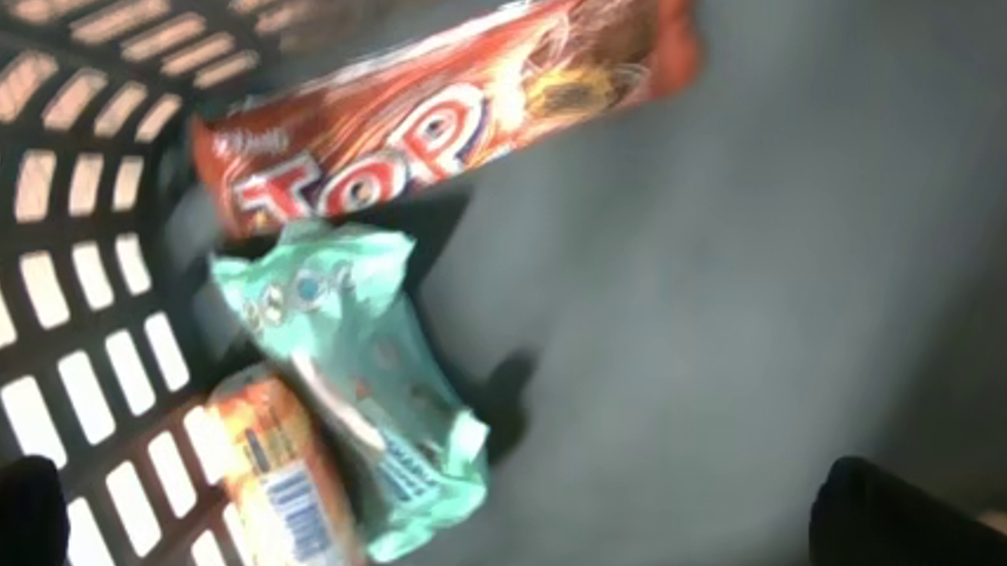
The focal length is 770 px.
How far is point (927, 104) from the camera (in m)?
0.261
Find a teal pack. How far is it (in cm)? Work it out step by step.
Location: (319, 303)
Opposite edges: (292, 225), (460, 520)
Size in the image = √((460 − 292)² + (520 − 225)²) = 339 px
Actual size ≈ 11.1 cm
Distance = focal length × actual size / size in the image = 770 × 11.1 / 339 = 25.2 cm
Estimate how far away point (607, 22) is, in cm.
25.4
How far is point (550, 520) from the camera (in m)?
0.283
